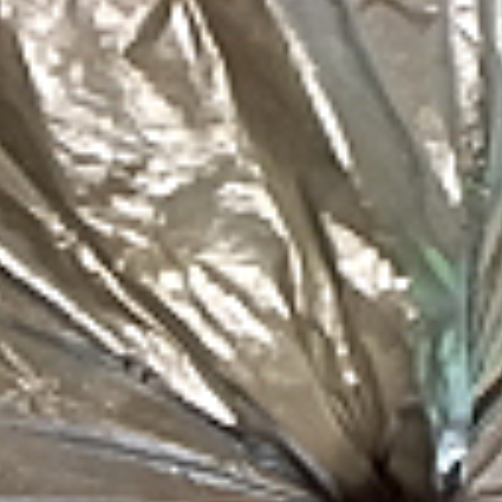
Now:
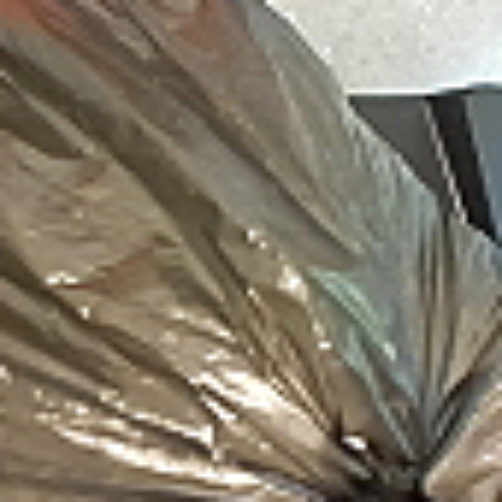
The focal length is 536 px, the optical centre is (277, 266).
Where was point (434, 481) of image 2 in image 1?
out of view
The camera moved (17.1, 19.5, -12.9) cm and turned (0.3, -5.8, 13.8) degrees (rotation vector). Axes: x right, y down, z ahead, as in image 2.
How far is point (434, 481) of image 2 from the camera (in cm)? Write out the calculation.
Same point in image 1: out of view, so can't triangulate
Estimated depth ≈ 12.4 cm
